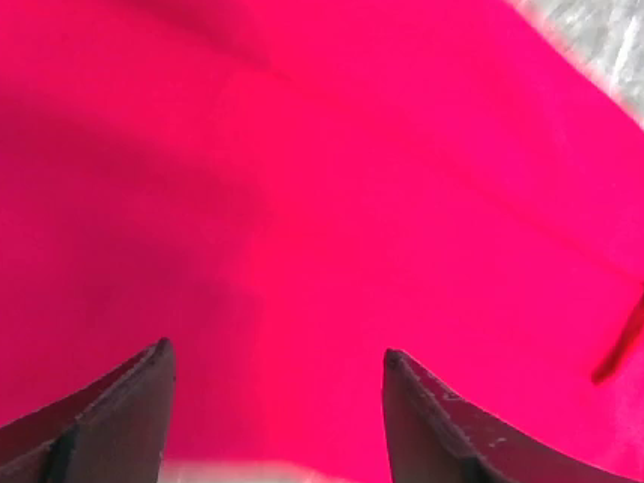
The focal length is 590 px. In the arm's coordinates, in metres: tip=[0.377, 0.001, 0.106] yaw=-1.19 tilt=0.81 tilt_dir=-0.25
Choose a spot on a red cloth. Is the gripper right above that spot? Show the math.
Red cloth: pixel (291, 151)
Spot straight below the gripper: (158, 282)
Gap right in the picture: about 0.056 m
Gap up in the picture: about 0.050 m
Picture right, in the arm's axes = (cos(yaw), sin(yaw)) = (cos(-1.19), sin(-1.19)) = (0.372, -0.928)
Picture up, in the arm's axes = (-sin(yaw), cos(yaw)) = (0.928, 0.372)
Move = gap right * picture right + gap up * picture up = 0.056 * (0.372, -0.928) + 0.050 * (0.928, 0.372) = (0.067, -0.033) m
Goal = tip + move = (0.377, 0.001) + (0.067, -0.033) = (0.444, -0.032) m
Length of the move = sqrt(0.067^2 + (-0.033)^2) = 0.075 m
Lined up (within 0.02 m)? 0.075 >= 0.02, so no
